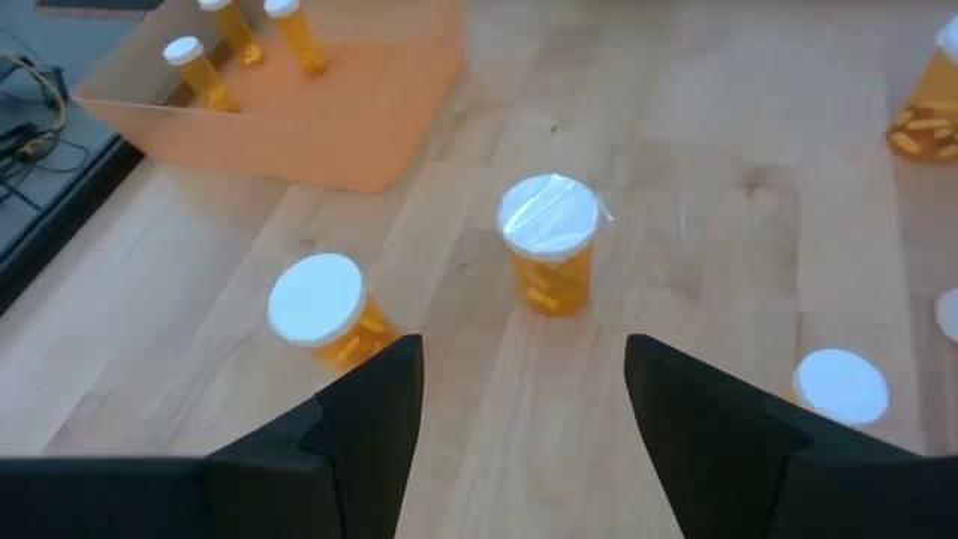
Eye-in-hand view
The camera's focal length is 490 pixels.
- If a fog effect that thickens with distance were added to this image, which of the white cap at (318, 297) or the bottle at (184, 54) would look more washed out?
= the bottle
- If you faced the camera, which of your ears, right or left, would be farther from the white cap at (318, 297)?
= left
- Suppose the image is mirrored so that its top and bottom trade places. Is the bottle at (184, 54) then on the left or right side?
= left
